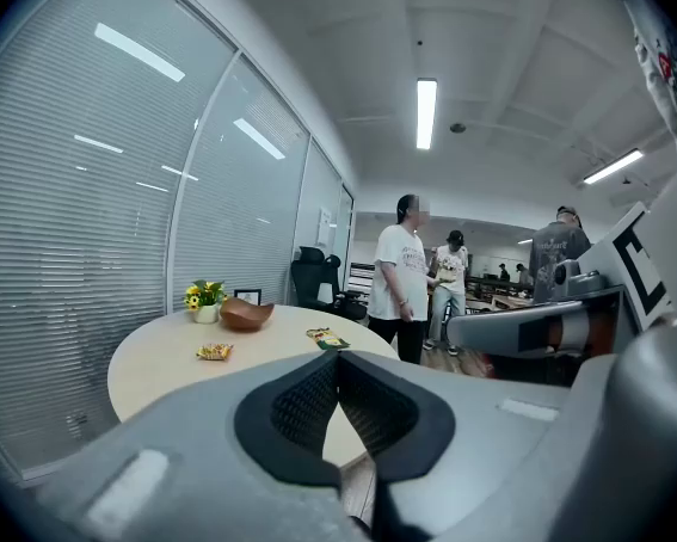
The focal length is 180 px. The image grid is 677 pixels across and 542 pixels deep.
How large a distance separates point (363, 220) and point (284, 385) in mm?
4488

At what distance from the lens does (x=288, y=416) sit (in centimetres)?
6.3

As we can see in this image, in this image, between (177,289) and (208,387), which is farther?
(177,289)

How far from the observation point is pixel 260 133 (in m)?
1.06

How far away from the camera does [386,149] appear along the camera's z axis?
3.26m

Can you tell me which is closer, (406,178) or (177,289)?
(177,289)

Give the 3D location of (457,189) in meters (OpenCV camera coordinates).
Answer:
(2.293, -1.547, 2.904)

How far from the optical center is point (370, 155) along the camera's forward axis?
339.2 cm

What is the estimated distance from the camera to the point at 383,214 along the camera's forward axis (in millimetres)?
3560

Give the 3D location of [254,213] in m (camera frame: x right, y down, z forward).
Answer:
(-0.605, -0.418, 1.194)

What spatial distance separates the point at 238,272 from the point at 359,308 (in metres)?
1.47

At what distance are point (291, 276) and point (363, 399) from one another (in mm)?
1767

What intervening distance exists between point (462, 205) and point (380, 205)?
160.4 cm

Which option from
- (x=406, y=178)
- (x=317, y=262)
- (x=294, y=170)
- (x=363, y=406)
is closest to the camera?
(x=363, y=406)

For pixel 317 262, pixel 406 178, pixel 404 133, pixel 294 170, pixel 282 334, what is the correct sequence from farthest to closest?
pixel 406 178, pixel 404 133, pixel 317 262, pixel 294 170, pixel 282 334

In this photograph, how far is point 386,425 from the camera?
0.07 metres

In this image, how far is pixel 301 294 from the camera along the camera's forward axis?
1.69 m

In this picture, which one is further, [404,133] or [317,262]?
[404,133]

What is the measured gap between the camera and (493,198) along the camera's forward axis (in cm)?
267.2

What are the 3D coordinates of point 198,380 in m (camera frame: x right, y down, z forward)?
(-0.343, 0.275, 0.341)

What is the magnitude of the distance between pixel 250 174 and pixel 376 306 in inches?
49.60

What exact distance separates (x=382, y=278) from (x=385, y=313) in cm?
23.0

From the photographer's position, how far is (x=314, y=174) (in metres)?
1.93
